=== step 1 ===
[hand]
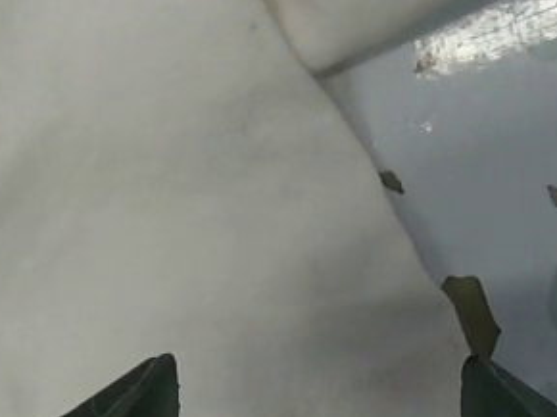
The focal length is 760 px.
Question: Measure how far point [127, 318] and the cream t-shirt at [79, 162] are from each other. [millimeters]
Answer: My estimate is 41 millimetres.

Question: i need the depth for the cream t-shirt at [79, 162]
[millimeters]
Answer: Close to 193 millimetres.

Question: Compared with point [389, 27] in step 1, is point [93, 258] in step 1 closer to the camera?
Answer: No

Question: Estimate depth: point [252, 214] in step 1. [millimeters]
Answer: The camera is 177 millimetres from point [252, 214] in step 1.

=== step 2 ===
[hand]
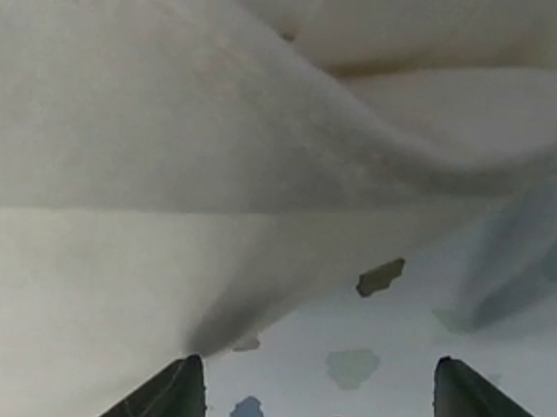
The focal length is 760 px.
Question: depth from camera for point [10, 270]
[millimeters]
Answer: Depth: 160 millimetres.

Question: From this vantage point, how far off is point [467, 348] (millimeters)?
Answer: Point [467, 348] sits about 155 millimetres away.

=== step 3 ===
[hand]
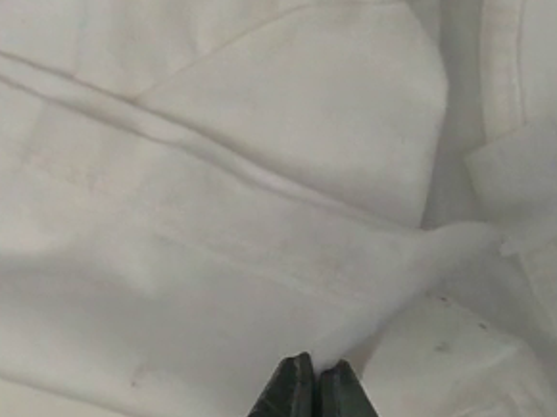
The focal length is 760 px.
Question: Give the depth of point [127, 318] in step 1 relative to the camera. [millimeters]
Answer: 194 millimetres, roughly.

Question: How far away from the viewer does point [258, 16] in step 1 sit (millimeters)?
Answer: Maybe 170 millimetres.

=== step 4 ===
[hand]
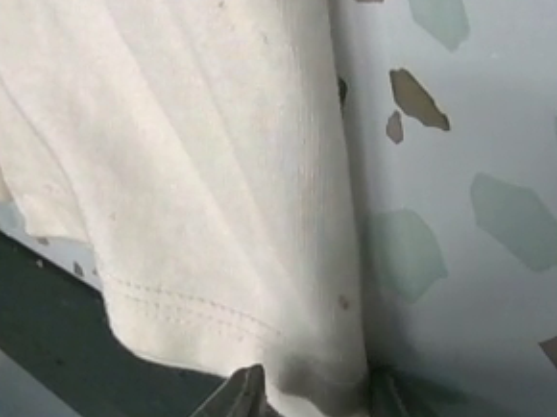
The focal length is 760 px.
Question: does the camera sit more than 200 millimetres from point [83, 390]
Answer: Yes

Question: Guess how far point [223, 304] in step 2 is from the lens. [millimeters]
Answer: That's 153 millimetres.

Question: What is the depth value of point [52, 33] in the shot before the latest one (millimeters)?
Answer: It's roughly 219 millimetres from the lens.

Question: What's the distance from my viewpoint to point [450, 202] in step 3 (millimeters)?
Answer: It's about 209 millimetres away.

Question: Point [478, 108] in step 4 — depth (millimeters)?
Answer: 92 millimetres or so.

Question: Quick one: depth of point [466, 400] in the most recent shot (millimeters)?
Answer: That's 130 millimetres.

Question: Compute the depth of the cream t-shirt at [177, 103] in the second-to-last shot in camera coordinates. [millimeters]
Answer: That's 207 millimetres.

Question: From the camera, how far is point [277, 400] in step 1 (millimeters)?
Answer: 181 millimetres or so.

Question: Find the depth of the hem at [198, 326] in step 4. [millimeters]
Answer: 162 millimetres or so.

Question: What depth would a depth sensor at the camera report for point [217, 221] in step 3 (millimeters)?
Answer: Point [217, 221] in step 3 sits about 199 millimetres away.

